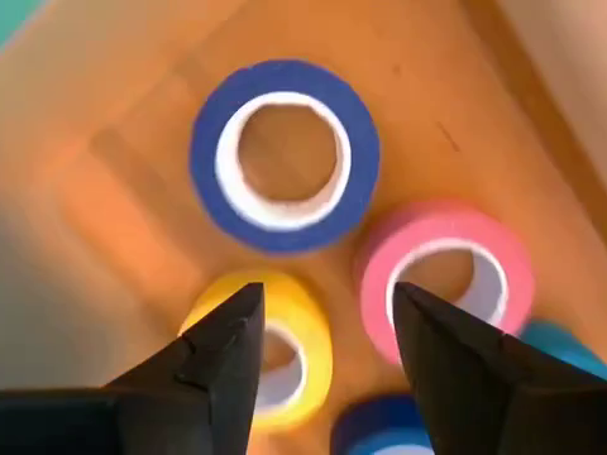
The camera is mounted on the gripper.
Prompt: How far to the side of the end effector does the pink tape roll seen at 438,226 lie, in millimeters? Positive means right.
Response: 36

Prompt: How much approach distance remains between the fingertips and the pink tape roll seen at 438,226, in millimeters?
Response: 30

